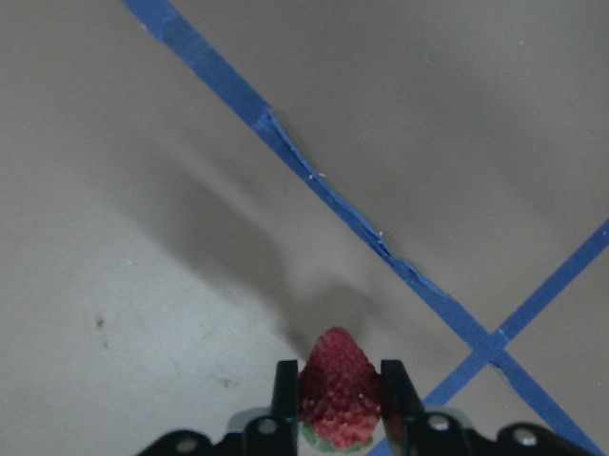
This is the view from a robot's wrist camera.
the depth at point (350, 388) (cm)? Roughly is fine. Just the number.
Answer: 14
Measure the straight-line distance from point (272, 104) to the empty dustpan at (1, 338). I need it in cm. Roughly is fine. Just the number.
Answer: Not visible.
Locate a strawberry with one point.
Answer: (337, 388)
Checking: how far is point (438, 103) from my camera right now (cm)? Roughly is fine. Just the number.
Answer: 16
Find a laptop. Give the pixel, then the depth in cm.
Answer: No laptop in view.
